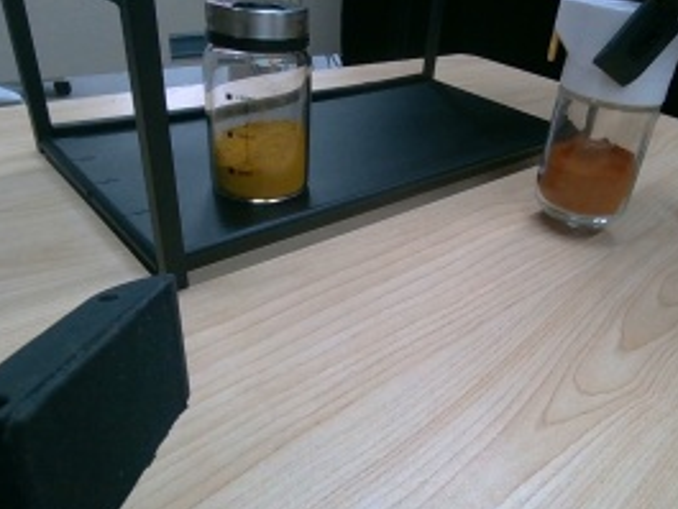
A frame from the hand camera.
pixel [21, 21] z distance from camera ... 42.9cm.
pixel [387, 461] to pixel [101, 3] dist ... 160.0cm.
pixel [6, 65] z-depth ... 148.4cm.
closest between pixel [101, 3] and pixel [489, 341] ... Pixel [489, 341].
